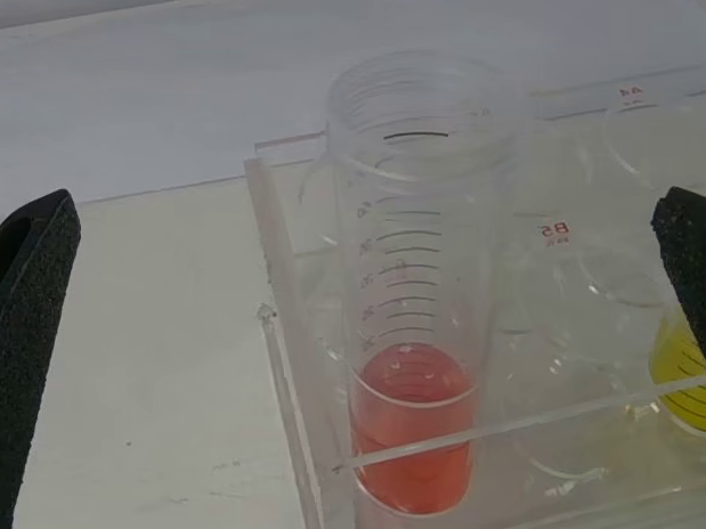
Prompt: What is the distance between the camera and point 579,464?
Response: It's about 20.3 centimeters away.

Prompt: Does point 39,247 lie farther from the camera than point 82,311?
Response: no

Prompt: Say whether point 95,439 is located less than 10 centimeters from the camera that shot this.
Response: no

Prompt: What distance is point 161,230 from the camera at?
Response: Estimated at 25.0 centimeters.

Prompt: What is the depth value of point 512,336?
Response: 22.4 centimeters from the camera.

